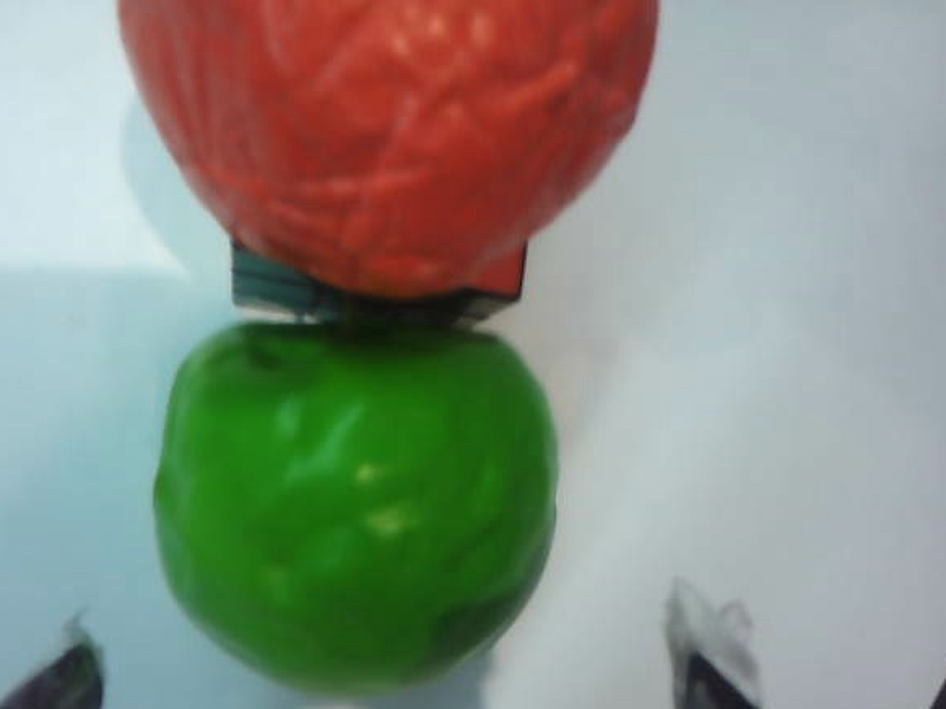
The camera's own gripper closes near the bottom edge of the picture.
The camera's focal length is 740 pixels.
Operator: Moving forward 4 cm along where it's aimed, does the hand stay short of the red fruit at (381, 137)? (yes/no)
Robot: No
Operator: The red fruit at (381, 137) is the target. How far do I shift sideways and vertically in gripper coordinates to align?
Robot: Right: 0.2 cm, up: 6.3 cm
